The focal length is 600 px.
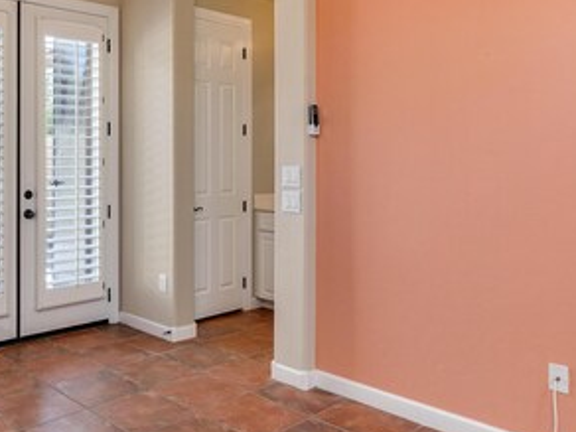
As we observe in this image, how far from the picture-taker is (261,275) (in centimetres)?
532

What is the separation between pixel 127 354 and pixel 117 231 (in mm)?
1015

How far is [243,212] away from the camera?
5143 mm

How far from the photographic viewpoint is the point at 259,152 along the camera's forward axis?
5.44m

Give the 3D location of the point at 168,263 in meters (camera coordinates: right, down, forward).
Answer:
(-0.87, 0.34, 4.24)

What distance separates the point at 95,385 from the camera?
3394 millimetres

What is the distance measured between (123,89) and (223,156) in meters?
1.00

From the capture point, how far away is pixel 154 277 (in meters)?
4.36

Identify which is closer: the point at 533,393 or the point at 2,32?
the point at 533,393

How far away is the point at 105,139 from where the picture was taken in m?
4.38

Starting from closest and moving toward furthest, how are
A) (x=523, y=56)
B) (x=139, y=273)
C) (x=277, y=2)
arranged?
(x=523, y=56) < (x=277, y=2) < (x=139, y=273)

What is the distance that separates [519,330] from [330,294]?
96 cm

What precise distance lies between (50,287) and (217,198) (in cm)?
151

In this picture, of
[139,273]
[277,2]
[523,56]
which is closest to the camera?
[523,56]

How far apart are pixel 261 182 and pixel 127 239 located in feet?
4.86

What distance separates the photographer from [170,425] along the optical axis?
3004mm

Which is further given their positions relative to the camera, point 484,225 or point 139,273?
point 139,273

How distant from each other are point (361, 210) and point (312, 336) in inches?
31.4

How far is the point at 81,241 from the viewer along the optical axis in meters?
4.28

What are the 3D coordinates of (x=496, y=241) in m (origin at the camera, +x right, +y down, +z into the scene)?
(0.91, 0.10, 3.00)

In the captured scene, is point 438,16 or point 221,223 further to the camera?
point 221,223

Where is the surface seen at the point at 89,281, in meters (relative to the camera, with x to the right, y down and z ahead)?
(-1.51, 0.50, 4.39)

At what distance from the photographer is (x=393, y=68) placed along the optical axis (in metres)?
3.20
